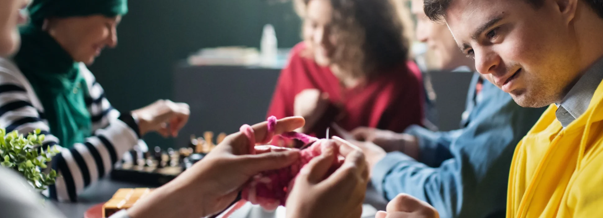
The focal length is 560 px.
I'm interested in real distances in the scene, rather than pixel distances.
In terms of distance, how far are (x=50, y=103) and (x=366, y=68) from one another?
4.66 feet

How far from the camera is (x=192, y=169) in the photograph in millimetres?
819

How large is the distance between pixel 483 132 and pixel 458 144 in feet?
0.22

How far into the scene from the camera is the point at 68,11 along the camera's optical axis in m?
1.77

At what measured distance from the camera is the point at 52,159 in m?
1.59

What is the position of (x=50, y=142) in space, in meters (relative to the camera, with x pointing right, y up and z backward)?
(-0.70, -0.09, -1.55)

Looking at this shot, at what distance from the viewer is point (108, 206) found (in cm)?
120

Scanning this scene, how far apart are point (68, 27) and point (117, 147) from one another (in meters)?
0.46

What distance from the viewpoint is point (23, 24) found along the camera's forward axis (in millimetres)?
1799

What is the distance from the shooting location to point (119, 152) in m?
1.71

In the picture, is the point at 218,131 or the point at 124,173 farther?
the point at 218,131

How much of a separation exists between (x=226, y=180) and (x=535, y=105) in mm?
542

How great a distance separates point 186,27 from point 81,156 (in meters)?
2.64

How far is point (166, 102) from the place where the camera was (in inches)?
81.5

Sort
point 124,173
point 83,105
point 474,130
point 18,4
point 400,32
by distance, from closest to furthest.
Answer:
1. point 18,4
2. point 474,130
3. point 124,173
4. point 83,105
5. point 400,32

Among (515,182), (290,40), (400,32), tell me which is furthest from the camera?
(290,40)

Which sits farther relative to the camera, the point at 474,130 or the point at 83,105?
the point at 83,105

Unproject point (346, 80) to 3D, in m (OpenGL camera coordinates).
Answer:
(0.22, 0.14, -2.72)

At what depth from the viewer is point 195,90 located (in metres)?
3.47

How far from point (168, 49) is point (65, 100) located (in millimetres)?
2336

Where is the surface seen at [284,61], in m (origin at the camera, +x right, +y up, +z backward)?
(-0.11, 0.31, -3.62)

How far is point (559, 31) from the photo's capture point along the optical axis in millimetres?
890

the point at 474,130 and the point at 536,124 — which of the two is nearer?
the point at 536,124
